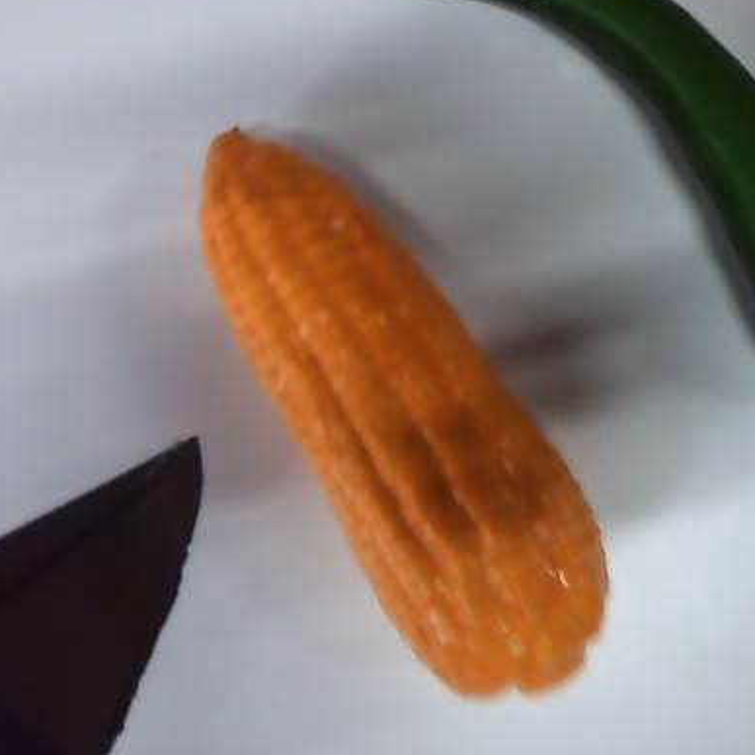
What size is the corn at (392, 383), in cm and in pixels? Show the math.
Real span: about 12.5 cm
Edge pixels: (261, 141), (555, 683)
Span in pixels = sqrt((555 - 261)^2 + (683 - 141)^2) = 617 px
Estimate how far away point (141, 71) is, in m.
0.235
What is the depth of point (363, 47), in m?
0.239
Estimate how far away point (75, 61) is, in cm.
23.4
